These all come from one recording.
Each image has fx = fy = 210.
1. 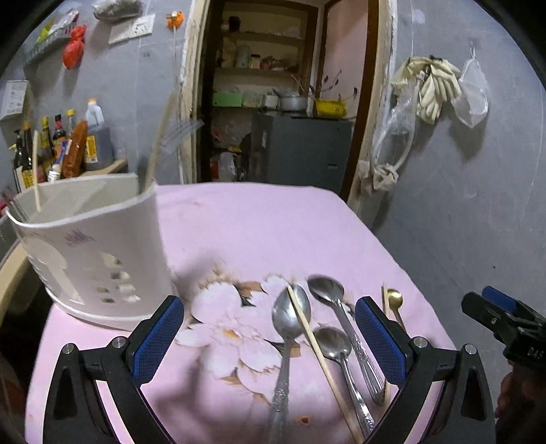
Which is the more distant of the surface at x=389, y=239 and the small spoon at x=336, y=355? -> The surface at x=389, y=239
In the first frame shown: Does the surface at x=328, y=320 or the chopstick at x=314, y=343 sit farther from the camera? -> The surface at x=328, y=320
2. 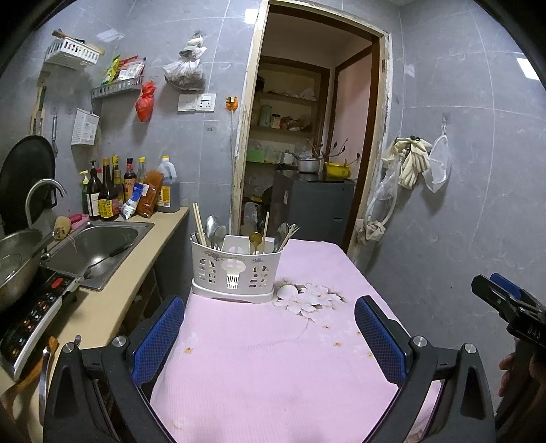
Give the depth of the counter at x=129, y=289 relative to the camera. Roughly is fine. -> Approx. 40 cm
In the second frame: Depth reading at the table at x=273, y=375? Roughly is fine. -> Approx. 29 cm
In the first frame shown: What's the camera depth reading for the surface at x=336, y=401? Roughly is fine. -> Approx. 12 cm
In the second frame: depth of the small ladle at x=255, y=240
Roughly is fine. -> Approx. 46 cm
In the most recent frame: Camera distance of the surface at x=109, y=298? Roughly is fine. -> Approx. 36 cm
